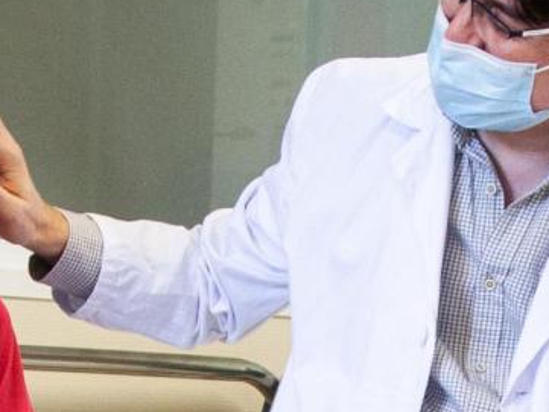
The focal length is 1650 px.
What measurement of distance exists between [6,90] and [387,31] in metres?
0.93

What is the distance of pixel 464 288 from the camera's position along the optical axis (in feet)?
5.78

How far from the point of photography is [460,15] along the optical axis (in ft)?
5.90

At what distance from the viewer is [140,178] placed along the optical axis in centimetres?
312

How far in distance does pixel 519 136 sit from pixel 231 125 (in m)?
1.45

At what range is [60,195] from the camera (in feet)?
9.90

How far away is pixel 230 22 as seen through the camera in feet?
10.6

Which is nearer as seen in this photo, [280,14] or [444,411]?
[444,411]

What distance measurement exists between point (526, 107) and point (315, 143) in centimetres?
28

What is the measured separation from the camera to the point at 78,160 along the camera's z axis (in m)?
3.03

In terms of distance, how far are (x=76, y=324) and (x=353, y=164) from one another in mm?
1135

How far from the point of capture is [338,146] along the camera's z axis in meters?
1.88

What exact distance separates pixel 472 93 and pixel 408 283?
21 centimetres

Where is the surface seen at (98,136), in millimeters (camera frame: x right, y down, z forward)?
(-324, -128, 3050)

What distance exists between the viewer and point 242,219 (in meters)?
1.97

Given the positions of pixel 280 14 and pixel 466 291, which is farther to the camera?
pixel 280 14

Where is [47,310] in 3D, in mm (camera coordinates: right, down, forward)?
(-388, 180, 2826)

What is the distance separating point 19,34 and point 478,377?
1466mm

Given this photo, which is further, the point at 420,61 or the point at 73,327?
the point at 73,327

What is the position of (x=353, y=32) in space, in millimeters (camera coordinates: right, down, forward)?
(165, -360, 3451)

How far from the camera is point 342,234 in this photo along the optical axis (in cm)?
183
